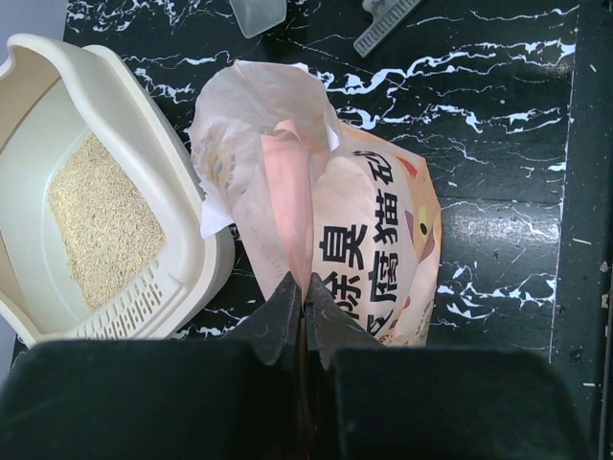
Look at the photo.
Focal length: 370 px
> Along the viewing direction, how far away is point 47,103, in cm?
47.4 cm.
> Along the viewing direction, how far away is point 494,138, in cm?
34.2 cm.
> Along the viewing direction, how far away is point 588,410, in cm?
30.1 cm.
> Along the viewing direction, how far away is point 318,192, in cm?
17.1 cm.
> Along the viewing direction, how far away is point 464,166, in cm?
35.0 cm.
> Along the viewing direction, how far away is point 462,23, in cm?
36.2 cm.
